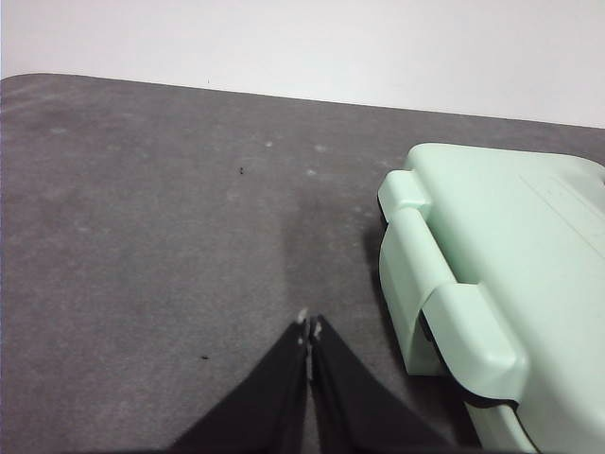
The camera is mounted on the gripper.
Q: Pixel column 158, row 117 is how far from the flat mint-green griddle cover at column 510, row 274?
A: 482 mm
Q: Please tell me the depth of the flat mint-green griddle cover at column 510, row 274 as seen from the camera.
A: 208 mm
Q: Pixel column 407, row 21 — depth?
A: 636 mm
